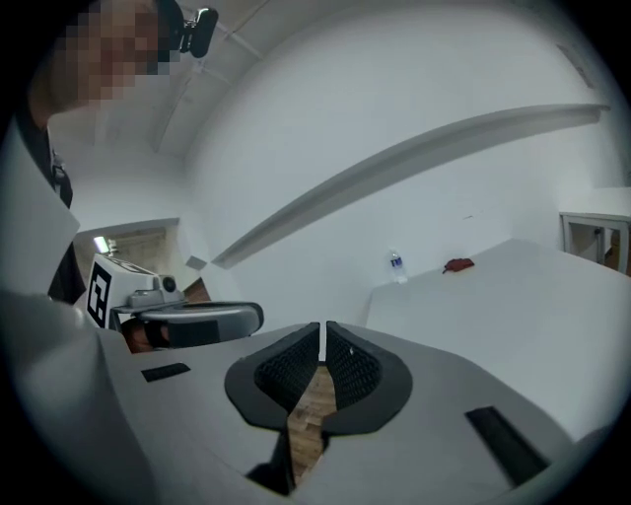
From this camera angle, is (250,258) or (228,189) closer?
(228,189)

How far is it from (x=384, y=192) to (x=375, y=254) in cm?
36.2

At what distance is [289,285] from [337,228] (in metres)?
0.628

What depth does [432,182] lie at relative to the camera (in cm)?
62.5

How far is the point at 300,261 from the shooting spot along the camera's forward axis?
1088 mm

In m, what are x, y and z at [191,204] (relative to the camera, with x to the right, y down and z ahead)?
(-1.239, -0.439, 1.184)

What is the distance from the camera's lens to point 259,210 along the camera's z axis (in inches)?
36.03

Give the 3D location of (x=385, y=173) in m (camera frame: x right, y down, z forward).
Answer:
(0.374, -0.412, 0.715)

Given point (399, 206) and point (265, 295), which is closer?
point (399, 206)

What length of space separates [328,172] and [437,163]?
0.580 m

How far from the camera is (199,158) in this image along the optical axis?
3.552 ft

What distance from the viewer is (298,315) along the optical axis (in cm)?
125.6

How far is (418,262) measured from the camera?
29.87 inches

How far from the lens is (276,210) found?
0.868 metres

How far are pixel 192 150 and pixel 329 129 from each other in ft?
4.959

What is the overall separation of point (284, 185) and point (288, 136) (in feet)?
0.959

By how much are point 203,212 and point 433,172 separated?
177.7cm

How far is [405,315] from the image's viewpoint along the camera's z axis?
0.539m

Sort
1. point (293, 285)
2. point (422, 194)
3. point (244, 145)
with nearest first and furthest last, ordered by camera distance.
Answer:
point (422, 194)
point (244, 145)
point (293, 285)

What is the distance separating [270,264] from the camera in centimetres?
121.8

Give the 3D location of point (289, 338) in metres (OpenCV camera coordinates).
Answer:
(-0.016, 0.052, 0.078)

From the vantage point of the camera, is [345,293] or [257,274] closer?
[345,293]

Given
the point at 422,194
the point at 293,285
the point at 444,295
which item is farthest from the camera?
the point at 293,285
